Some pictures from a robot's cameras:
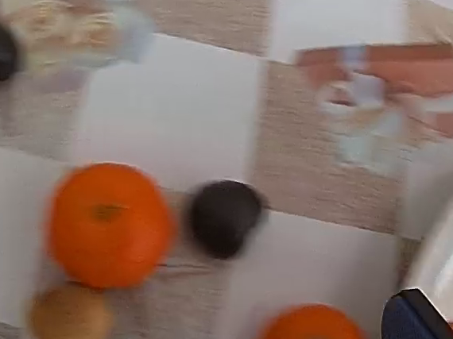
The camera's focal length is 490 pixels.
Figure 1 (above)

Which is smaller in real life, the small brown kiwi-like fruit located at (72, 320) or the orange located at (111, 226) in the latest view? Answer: the small brown kiwi-like fruit
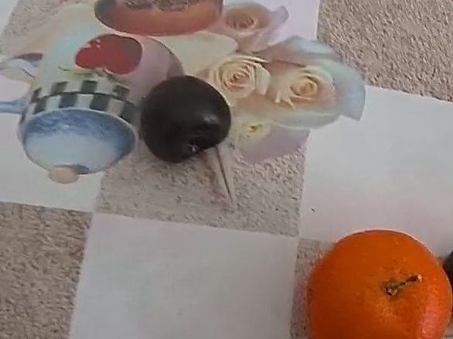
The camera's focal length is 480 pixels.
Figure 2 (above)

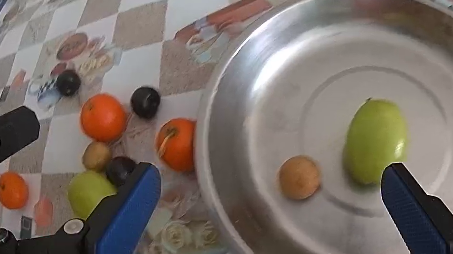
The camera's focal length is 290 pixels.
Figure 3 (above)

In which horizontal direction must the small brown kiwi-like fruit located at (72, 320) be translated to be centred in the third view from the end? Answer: right
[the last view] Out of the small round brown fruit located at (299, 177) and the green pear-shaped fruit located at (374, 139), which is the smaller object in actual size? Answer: the small round brown fruit
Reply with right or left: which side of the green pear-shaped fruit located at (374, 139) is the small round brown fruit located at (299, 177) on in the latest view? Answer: left
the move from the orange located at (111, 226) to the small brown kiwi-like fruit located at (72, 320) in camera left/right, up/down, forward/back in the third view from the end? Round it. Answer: left: 1 inch, down: 1 inch, forward: 0 inches
